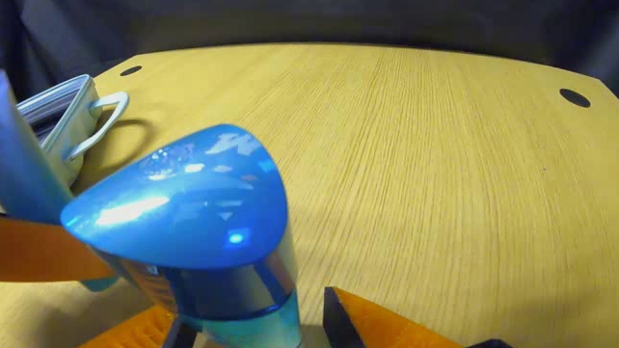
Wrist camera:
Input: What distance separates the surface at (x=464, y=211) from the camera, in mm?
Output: 211
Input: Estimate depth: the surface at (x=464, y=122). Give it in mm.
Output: 301
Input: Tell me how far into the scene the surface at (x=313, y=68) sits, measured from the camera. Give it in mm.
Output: 453
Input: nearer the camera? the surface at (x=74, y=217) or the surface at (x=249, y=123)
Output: surface at (x=74, y=217)
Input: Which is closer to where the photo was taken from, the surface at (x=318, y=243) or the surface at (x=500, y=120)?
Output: surface at (x=318, y=243)
